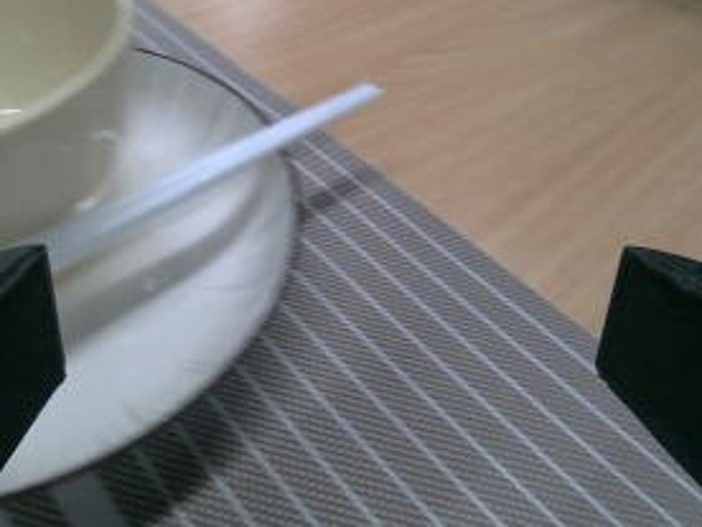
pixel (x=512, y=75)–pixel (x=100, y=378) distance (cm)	25
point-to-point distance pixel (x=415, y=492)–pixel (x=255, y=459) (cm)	5
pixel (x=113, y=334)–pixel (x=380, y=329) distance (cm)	9
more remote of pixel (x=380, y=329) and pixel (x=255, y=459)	pixel (x=380, y=329)
